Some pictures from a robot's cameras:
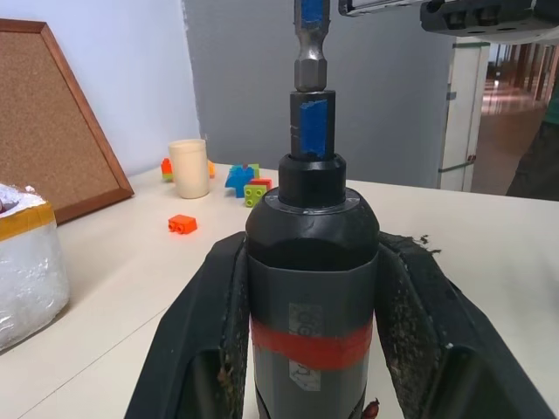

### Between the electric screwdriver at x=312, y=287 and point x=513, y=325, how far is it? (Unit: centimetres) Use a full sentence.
The straight-line distance between point x=513, y=325 and the electric screwdriver at x=312, y=287 is 24.6cm.

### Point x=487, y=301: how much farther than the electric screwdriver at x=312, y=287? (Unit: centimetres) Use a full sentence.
Point x=487, y=301 sits deeper in the scene than the electric screwdriver at x=312, y=287, by 19.8cm.

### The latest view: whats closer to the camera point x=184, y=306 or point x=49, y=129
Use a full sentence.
Between point x=184, y=306 and point x=49, y=129, the lens is nearest to point x=184, y=306.

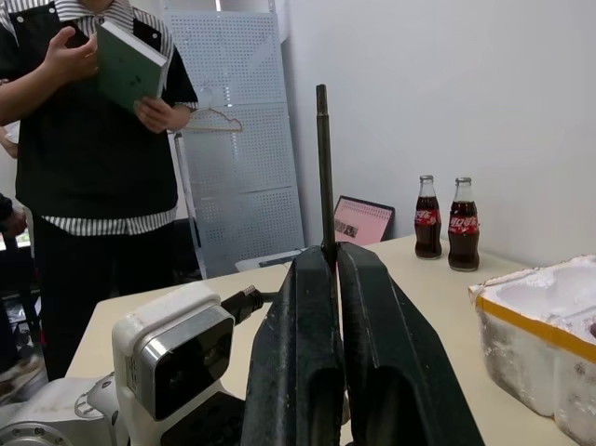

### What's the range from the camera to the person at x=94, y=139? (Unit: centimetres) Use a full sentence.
The estimated depth of the person at x=94, y=139 from the camera is 86.2cm.

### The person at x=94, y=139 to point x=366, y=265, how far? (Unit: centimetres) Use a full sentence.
The estimated distance from point x=366, y=265 to the person at x=94, y=139 is 94.5cm.

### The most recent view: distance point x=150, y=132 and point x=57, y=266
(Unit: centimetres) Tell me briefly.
The estimated distance from point x=57, y=266 to point x=150, y=132 is 40.0cm.

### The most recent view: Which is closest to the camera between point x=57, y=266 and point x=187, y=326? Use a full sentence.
Between point x=57, y=266 and point x=187, y=326, the one closer to the camera is point x=187, y=326.

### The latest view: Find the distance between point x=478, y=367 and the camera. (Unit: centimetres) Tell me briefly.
The camera depth at point x=478, y=367 is 41.6cm.

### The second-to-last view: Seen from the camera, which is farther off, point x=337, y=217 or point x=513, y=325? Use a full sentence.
Given point x=337, y=217 and point x=513, y=325, the farther one from the lens is point x=513, y=325.

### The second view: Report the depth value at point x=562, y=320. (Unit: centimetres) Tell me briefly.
The camera is separated from point x=562, y=320 by 30.8cm.

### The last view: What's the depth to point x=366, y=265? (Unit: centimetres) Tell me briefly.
The z-distance from the camera to point x=366, y=265 is 8.0cm.

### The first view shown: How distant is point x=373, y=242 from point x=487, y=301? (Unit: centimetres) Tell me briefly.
The distance separating point x=487, y=301 and point x=373, y=242 is roughly 25.2cm.

